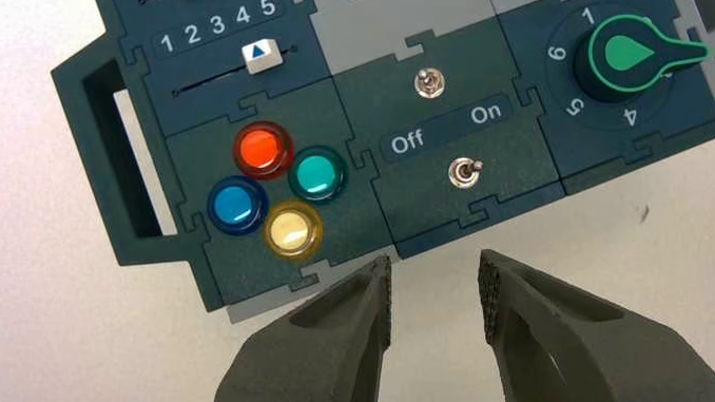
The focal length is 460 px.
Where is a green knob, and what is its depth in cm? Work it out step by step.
Pixel: (630, 53)
Edges: (617, 15), (653, 85)
Size in the image = √((653 − 617)² + (85 − 15)²) = 79 px
Actual size ≈ 4.1 cm
Depth = focal length × actual size ÷ size in the image = 460 × 4.1 ÷ 79 = 23.9 cm
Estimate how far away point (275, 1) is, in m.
0.243
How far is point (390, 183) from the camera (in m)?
0.246
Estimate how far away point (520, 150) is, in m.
0.253
